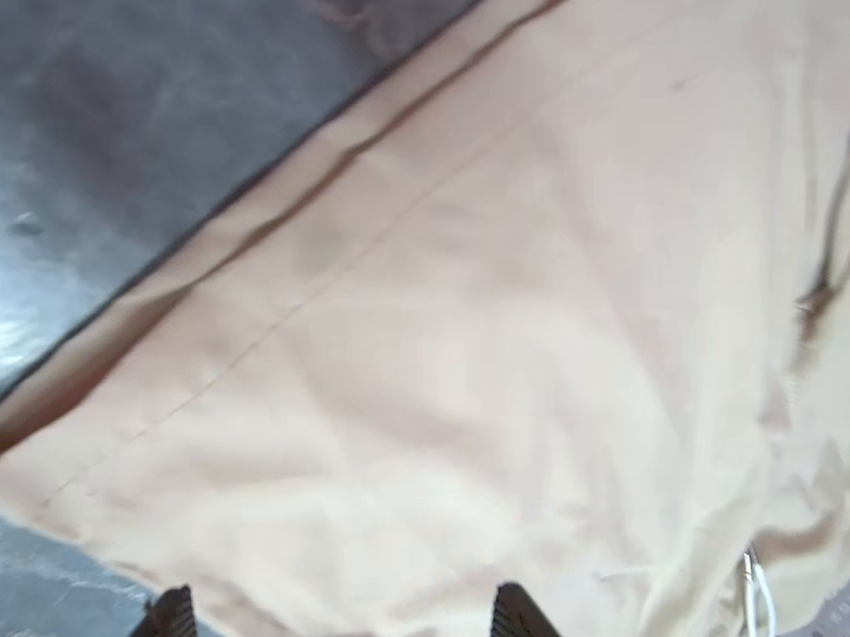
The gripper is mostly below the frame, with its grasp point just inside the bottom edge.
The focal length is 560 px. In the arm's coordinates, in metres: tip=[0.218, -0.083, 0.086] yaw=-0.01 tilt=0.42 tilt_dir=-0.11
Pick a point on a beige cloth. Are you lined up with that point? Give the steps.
Beige cloth: at (477, 363)
Going straight down, the gripper lands at: (224, 363)
Error right in the image ≈ 0.087 m
Error up in the image ≈ -0.023 m
Image right, in the arm's axes = (cos(yaw), sin(yaw)) = (cos(-0.01), sin(-0.01)) = (1.000, -0.010)
Image up, in the arm's axes = (-sin(yaw), cos(yaw)) = (0.010, 1.000)
Move = error right × image right + error up × image up = 0.087 × (1.000, -0.010) + (-0.023) × (0.010, 1.000) = (0.087, -0.024) m
Goal = tip + move = (0.218, -0.083) + (0.087, -0.024) = (0.305, -0.107) m
Distance to move = √(0.087² + (-0.024)²) = 0.090 m
Lined up (within 0.02 m)? 0.090 ≥ 0.02, so no
